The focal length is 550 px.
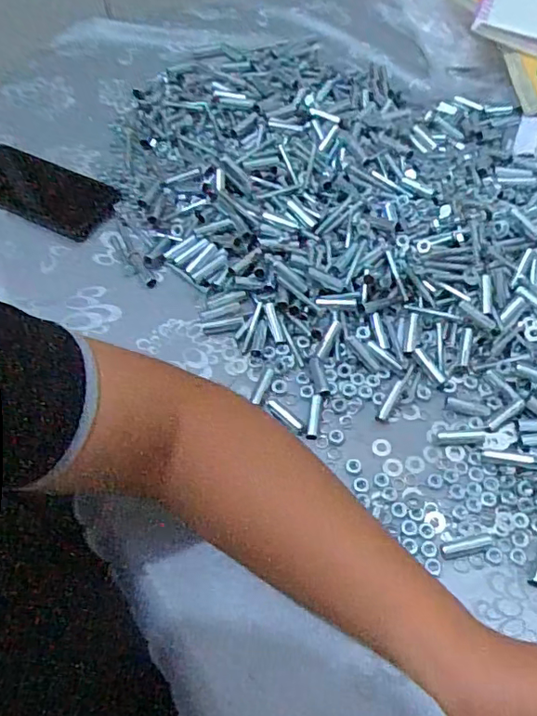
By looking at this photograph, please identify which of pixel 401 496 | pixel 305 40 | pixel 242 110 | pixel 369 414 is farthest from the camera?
pixel 305 40

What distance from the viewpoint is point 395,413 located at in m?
0.480

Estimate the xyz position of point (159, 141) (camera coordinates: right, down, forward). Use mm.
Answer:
(-121, -241, 656)

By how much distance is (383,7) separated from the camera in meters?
0.823

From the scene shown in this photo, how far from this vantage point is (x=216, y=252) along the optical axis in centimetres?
56.0

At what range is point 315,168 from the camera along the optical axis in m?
0.604

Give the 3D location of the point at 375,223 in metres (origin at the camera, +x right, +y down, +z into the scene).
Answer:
(0.107, -0.133, 0.559)

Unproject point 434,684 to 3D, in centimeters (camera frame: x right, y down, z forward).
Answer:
(8.2, 16.2, 25.7)

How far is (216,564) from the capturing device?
0.408 metres

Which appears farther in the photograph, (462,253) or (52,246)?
(52,246)

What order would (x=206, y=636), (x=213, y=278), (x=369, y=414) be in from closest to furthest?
1. (x=206, y=636)
2. (x=369, y=414)
3. (x=213, y=278)

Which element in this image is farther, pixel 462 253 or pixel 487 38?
pixel 487 38

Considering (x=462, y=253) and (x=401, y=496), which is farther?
(x=462, y=253)

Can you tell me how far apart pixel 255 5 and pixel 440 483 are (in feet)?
2.431

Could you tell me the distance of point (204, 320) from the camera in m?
0.533

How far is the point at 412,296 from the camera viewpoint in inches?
20.97

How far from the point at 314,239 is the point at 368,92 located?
27.9 centimetres

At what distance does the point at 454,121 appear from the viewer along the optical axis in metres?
0.685

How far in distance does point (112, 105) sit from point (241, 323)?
1.196 feet

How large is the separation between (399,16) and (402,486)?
69.0cm

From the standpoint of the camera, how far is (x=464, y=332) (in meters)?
0.505

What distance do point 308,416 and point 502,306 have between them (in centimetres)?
21.2

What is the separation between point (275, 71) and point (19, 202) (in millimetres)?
346
